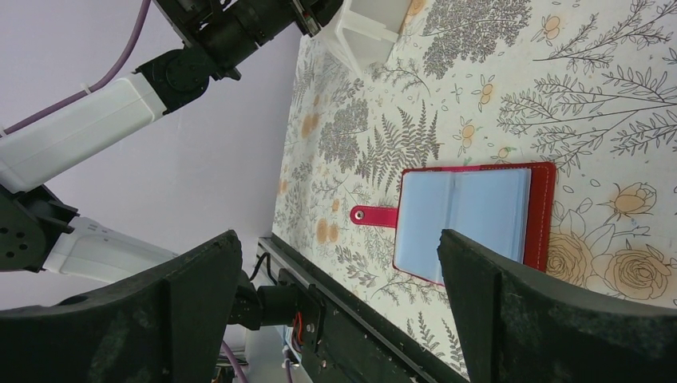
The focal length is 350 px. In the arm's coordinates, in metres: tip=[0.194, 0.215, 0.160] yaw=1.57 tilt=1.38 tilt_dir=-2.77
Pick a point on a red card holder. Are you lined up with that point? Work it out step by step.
Red card holder: pixel (367, 215)
Spot straight below the gripper: (557, 254)
Offset right in the image ≈ -0.180 m
Offset up in the image ≈ 0.058 m
Image right, in the arm's axes = (cos(yaw), sin(yaw)) = (cos(1.57), sin(1.57)) = (0.001, 1.000)
Image up, in the arm's axes = (-sin(yaw), cos(yaw)) = (-1.000, 0.001)
Move = offset right · image right + offset up · image up = -0.180 · (0.001, 1.000) + 0.058 · (-1.000, 0.001) = (-0.058, -0.180) m
Goal = tip + move = (0.194, 0.215) + (-0.058, -0.180) = (0.136, 0.035) m
Distance to move = √((-0.058)² + (-0.180)²) = 0.189 m
Lined up (within 0.02 m)? 0.189 ≥ 0.02, so no
